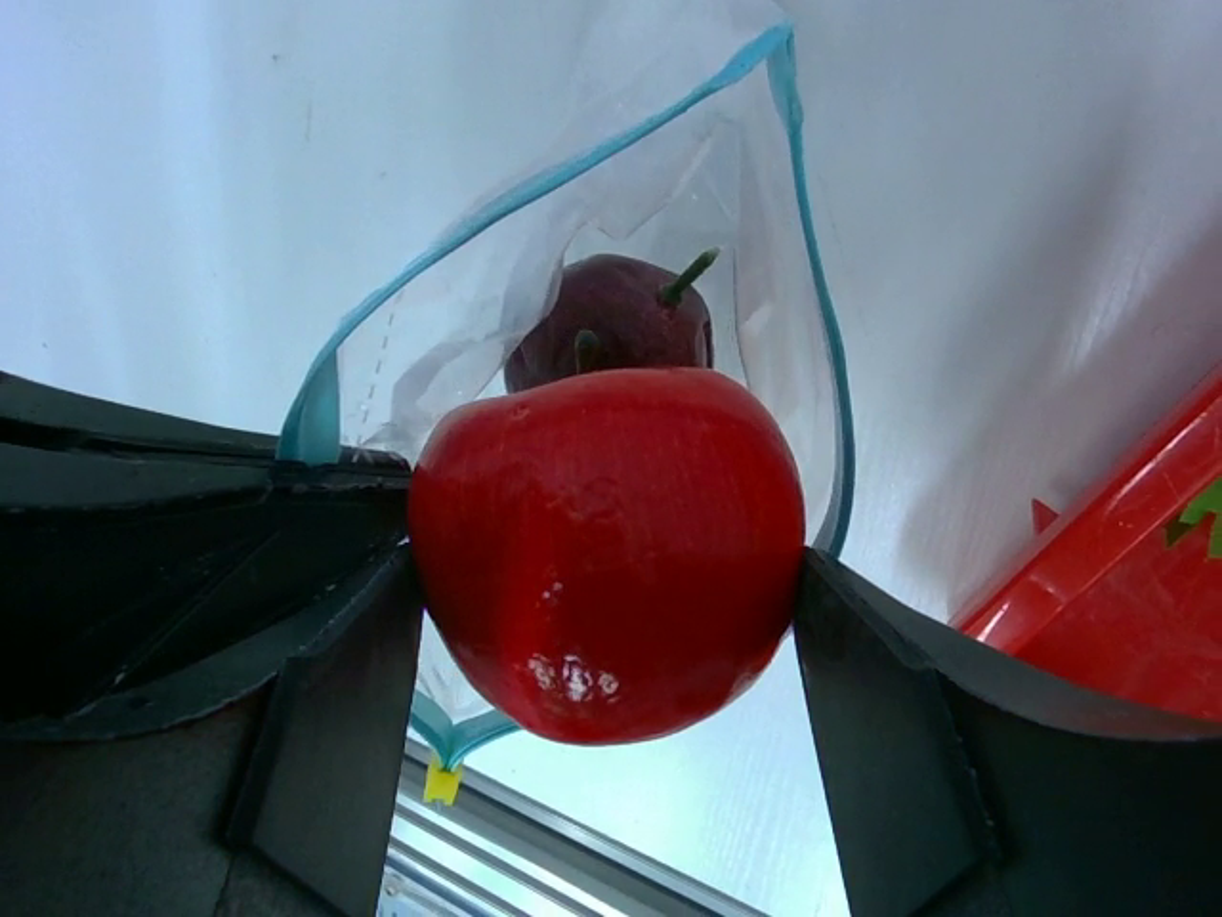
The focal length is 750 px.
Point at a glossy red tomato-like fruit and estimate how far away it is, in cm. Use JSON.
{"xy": [608, 520], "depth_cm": 11.9}
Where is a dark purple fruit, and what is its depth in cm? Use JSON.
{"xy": [625, 314], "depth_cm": 18.3}
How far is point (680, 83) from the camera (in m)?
0.254
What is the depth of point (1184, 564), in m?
0.226
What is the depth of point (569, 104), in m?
0.274
